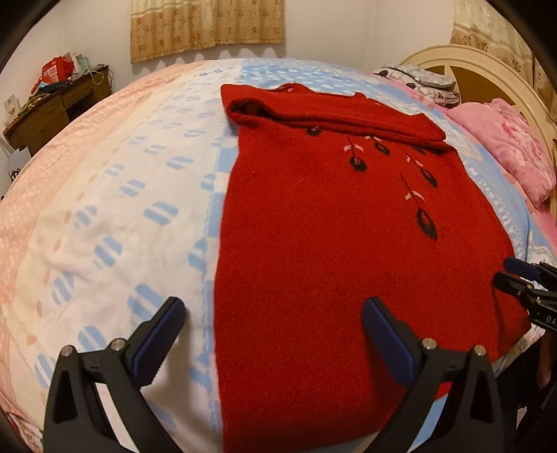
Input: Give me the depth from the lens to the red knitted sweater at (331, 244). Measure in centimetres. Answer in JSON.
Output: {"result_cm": 13.2}
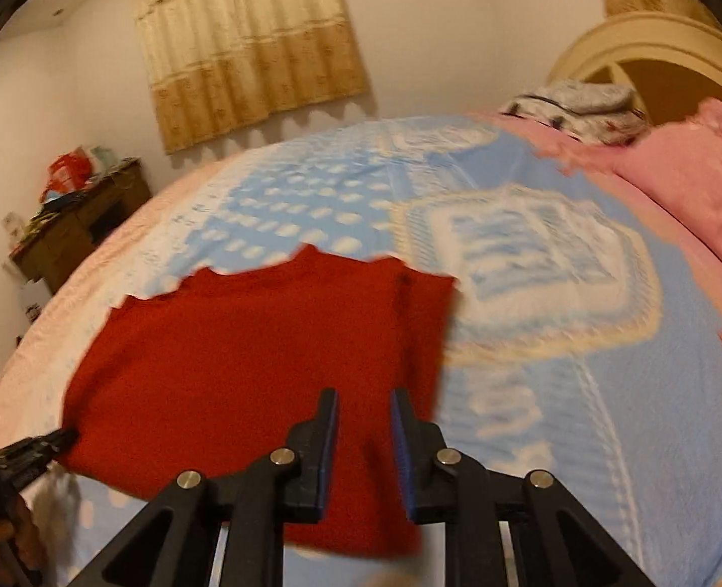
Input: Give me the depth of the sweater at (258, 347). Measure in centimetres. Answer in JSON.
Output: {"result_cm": 23.5}
